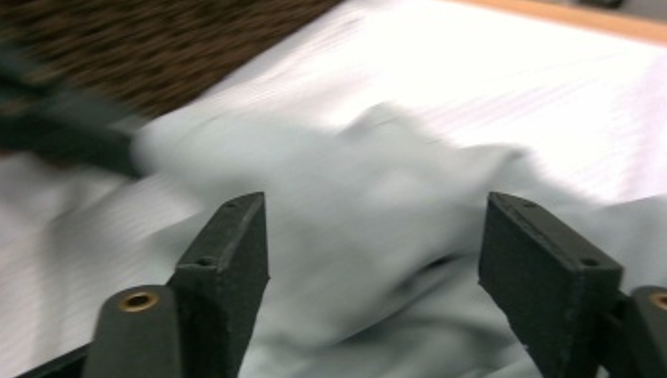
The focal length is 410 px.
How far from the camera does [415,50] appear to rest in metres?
0.345

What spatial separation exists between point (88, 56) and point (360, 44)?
20.8 centimetres

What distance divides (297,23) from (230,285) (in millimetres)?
344

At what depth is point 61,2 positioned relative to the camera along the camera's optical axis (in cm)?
21.0

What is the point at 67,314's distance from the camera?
0.187 metres

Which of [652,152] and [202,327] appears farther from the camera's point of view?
[652,152]

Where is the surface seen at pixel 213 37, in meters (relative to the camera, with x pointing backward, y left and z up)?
(-0.302, 0.087, 0.110)

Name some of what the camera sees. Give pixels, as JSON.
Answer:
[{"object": "grey garment", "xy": [356, 204]}]

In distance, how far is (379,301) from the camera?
0.512ft

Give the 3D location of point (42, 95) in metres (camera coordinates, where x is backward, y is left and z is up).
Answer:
(-0.146, 0.102, 0.033)

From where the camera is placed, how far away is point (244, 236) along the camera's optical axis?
0.084 m

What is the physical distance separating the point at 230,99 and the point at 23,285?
0.170 m

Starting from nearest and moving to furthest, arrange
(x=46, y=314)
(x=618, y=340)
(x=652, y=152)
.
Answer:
(x=618, y=340) < (x=46, y=314) < (x=652, y=152)

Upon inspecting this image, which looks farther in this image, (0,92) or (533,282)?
(0,92)

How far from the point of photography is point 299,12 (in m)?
0.371

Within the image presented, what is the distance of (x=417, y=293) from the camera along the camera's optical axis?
6.29 inches

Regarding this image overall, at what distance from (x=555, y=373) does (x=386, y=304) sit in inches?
3.43

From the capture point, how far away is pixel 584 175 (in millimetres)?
237
